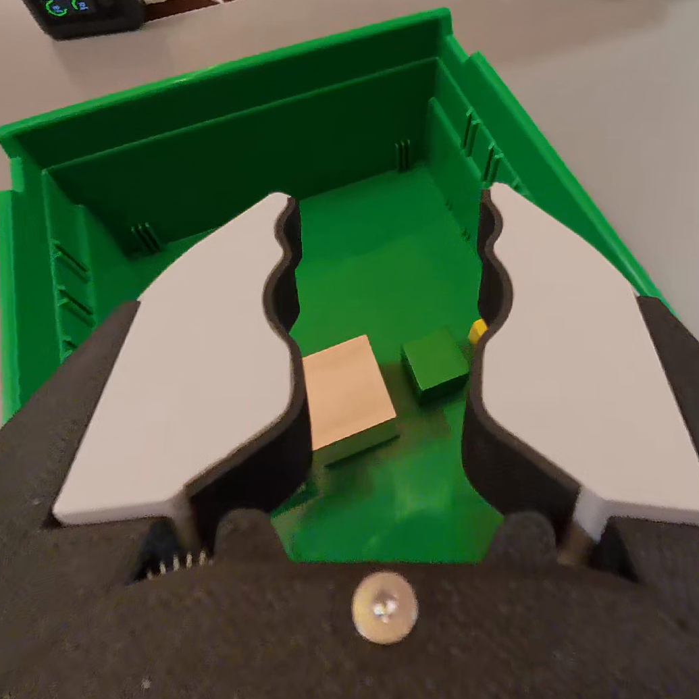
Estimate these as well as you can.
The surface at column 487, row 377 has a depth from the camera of 0.078 metres.
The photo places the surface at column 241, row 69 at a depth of 0.233 metres.
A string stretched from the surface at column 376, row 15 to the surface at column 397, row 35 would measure 0.175 metres.
